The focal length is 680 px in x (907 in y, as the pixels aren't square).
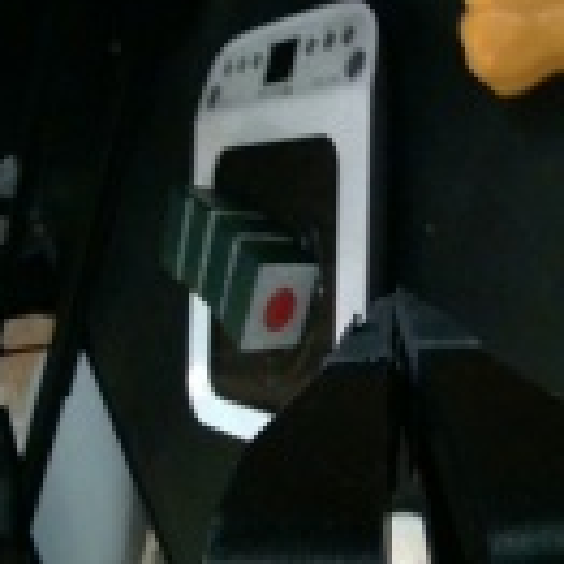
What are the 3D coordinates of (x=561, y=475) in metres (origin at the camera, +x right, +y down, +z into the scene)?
(0.033, 0.017, 0.076)

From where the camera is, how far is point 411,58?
34.7 cm

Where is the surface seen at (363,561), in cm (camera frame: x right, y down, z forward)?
(0.9, 2.2, 7.2)

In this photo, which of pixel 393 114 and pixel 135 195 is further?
pixel 135 195

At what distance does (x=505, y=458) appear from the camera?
0.267ft

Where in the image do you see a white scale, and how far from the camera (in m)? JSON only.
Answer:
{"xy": [277, 204], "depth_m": 0.389}

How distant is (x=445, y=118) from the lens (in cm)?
32.8

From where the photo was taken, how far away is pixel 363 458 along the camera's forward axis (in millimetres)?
86

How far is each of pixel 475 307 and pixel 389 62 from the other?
0.12 metres

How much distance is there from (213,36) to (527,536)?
47.0 cm

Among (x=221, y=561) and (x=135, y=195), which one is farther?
(x=135, y=195)

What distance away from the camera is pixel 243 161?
0.42 metres

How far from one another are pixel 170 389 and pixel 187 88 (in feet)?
0.57

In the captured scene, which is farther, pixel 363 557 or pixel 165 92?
pixel 165 92

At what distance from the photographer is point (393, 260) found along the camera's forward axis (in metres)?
0.35

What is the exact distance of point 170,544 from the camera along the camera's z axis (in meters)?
0.52

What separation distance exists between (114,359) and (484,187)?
39.7cm

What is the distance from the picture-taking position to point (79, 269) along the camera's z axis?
65.1cm
